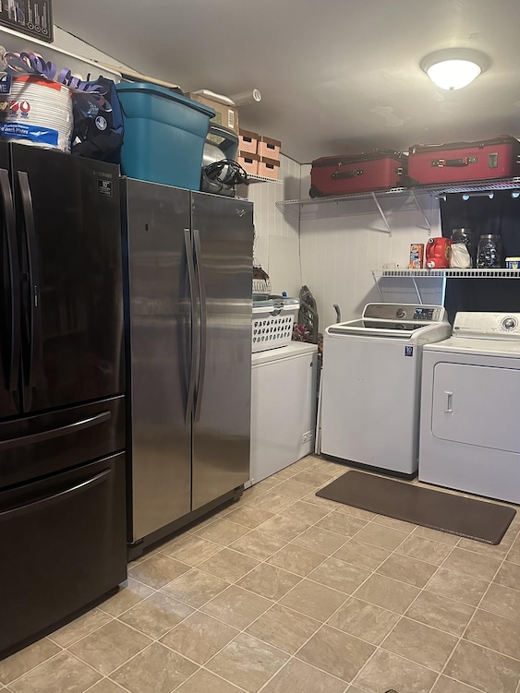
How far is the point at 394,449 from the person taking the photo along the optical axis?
341 cm

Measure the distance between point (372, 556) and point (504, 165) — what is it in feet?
8.24

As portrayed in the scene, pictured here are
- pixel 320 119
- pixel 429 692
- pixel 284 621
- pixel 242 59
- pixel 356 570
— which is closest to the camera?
pixel 429 692

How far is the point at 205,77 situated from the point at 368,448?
8.24ft

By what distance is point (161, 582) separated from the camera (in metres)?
2.25

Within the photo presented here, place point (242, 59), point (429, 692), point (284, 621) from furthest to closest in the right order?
point (242, 59)
point (284, 621)
point (429, 692)

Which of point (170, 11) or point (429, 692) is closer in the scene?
point (429, 692)

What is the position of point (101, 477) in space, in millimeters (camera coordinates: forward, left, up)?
(2041, 611, -505)

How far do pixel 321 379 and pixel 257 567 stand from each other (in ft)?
5.25

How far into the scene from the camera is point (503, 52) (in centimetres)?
257

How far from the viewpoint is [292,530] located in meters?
2.73

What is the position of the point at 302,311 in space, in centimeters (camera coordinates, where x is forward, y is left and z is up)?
(457, -37, 30)

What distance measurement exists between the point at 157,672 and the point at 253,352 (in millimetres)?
1884

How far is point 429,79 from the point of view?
295 centimetres

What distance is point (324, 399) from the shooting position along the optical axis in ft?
12.1

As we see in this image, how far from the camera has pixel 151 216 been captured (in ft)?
7.34

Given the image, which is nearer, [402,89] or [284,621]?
[284,621]

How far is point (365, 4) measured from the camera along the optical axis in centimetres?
226

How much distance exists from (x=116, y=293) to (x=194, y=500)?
116 centimetres

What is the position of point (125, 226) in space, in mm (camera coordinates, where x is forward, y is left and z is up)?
(2144, 543, 483)

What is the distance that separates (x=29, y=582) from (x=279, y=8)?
2.51 m

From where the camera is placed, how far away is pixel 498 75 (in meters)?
2.82

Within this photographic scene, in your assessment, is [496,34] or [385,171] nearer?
[496,34]
